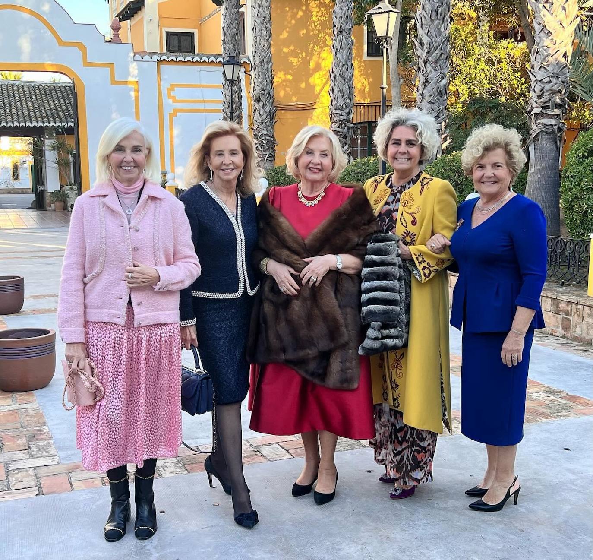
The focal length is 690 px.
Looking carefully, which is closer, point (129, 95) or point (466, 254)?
point (466, 254)

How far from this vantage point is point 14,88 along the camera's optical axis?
28.3 m

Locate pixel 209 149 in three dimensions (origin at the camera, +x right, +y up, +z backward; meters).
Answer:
(-0.41, 0.62, -3.25)

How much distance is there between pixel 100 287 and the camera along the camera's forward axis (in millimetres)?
2891

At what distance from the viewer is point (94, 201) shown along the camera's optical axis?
2.89 metres

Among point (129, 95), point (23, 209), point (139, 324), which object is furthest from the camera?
point (23, 209)

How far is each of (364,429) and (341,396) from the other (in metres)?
0.20

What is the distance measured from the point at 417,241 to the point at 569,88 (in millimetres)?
6820

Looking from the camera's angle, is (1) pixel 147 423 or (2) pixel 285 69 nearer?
(1) pixel 147 423

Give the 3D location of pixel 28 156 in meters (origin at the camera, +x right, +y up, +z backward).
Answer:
(-18.79, 8.62, -48.19)

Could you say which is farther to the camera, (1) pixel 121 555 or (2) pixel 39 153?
(2) pixel 39 153

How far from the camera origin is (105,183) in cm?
295

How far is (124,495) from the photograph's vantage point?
124 inches

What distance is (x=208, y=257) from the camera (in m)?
3.19

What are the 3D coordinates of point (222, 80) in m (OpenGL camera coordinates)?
(-2.15, 5.83, -20.06)

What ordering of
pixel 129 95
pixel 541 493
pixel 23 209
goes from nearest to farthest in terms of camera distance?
pixel 541 493 → pixel 129 95 → pixel 23 209

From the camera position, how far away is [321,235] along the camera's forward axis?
3221mm

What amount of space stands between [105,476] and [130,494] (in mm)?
498

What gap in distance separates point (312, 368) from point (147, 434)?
811 millimetres

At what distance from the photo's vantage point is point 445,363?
339 centimetres

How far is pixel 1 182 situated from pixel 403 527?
5185cm

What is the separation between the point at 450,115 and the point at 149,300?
14945 millimetres

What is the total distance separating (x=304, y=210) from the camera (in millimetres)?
3311
